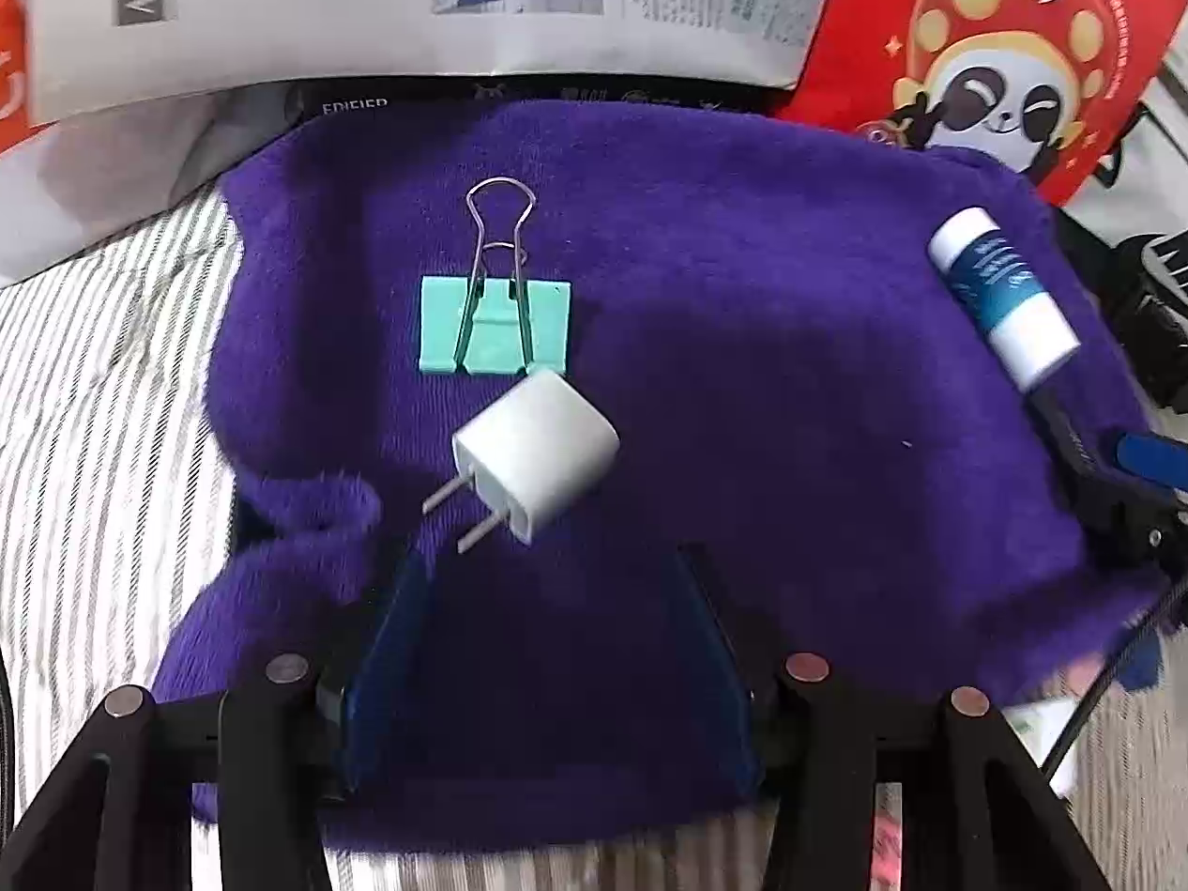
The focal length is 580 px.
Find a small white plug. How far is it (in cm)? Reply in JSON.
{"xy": [542, 441], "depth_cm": 12.8}
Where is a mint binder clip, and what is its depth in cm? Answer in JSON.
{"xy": [500, 328], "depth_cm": 15.8}
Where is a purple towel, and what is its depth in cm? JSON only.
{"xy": [814, 416], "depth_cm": 16.8}
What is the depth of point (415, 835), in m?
0.09
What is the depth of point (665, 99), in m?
0.20
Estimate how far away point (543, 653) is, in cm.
12.8
